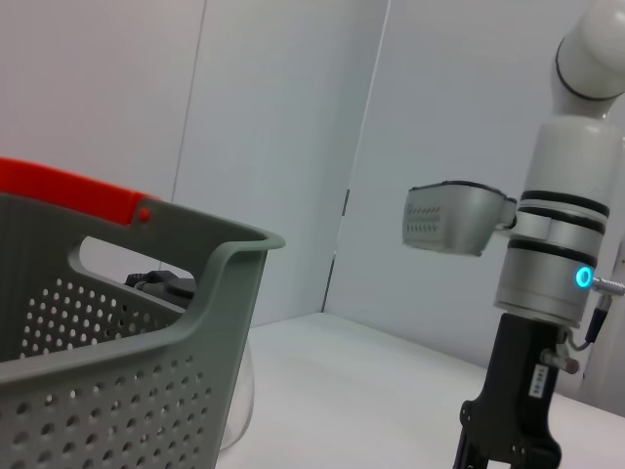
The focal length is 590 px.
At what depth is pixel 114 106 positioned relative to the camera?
52.5 cm

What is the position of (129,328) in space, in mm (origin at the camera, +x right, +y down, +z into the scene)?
(-113, 57, 382)

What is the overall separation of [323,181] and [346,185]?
7.4 cm

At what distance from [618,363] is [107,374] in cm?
77.6

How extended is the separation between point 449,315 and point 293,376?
0.32m

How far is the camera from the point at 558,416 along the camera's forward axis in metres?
0.71

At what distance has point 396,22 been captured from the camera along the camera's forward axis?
3.004 ft

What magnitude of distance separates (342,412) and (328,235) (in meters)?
0.38

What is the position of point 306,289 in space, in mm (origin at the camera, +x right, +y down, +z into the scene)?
(-1, 78, 911)

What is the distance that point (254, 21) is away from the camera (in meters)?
0.66

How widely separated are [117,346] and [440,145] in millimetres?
748

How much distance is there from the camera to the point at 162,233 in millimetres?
369

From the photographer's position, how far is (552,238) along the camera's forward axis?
37.1 cm

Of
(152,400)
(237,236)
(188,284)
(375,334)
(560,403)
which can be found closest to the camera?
(152,400)

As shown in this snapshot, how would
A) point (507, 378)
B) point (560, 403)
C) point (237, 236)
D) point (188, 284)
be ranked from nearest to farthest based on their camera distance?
point (237, 236)
point (507, 378)
point (188, 284)
point (560, 403)

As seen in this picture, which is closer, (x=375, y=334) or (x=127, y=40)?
(x=127, y=40)

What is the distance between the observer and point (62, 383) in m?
0.20

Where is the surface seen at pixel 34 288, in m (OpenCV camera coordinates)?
(-0.189, 0.034, 0.417)

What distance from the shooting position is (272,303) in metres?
0.84

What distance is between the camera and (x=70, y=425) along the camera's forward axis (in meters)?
0.21

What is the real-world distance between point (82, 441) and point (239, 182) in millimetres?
510

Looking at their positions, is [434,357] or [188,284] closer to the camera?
[188,284]
